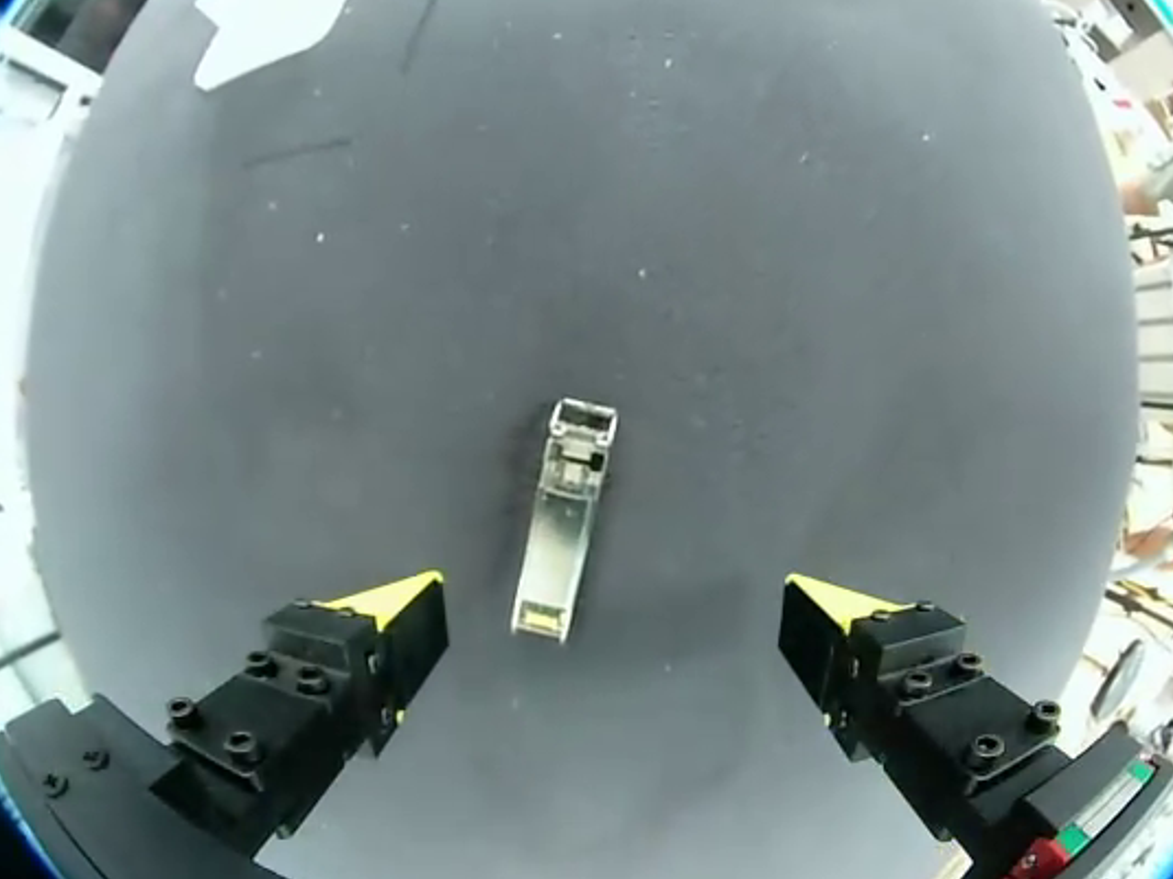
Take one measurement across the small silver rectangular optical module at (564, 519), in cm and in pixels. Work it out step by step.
True size ≈ 1.4 cm
Opposite edges: (533, 513), (593, 525)
Size in pixels = √((593 - 533)² + (525 - 513)²) = 61 px
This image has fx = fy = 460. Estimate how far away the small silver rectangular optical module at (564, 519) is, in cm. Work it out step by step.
Distance from the camera = focal length · true size / size in pixels = 460 · 1.4 / 61 = 10.6 cm
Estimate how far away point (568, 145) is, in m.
0.10
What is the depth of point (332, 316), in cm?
10.8
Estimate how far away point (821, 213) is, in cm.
10.4
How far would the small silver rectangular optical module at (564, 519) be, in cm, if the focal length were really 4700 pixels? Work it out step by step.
Distance from the camera = focal length · true size / size in pixels = 4700 · 1.4 / 61 = 107.9 cm
